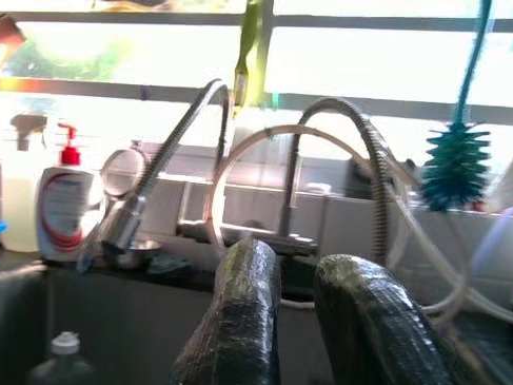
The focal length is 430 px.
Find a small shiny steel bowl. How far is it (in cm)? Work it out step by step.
Pixel: (138, 255)
Opposite edges: (125, 268), (152, 240)
Size in the image = sqrt((152 - 125)^2 + (268 - 240)^2) = 39 px
Physical size: about 5.3 cm
Distance from the camera = focal length * physical size / size in the image = 430 * 5.3 / 39 = 58.4 cm
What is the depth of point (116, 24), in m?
0.635
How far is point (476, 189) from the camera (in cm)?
37.8
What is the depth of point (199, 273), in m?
0.564
